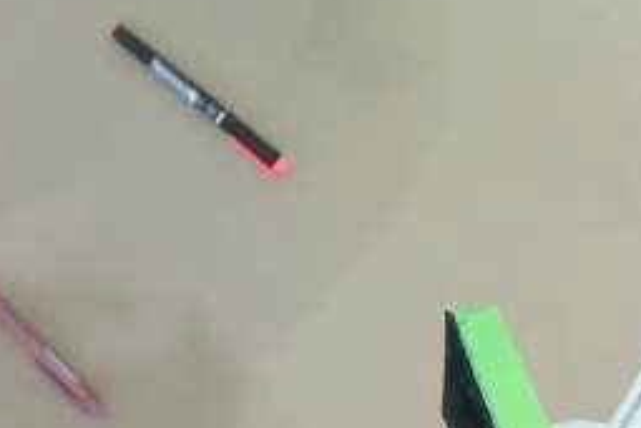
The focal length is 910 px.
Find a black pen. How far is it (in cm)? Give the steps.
Pixel: (189, 91)
Endpoints: (112, 30), (286, 172)
Apparent size = √((286 − 112)² + (172 − 30)²) = 225 px
True size ≈ 13.5 cm
Depth = focal length × true size ÷ apparent size = 910 × 13.5 ÷ 225 = 54.6 cm
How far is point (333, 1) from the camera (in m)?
0.57
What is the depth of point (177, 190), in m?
0.54
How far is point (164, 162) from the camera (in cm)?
54.1
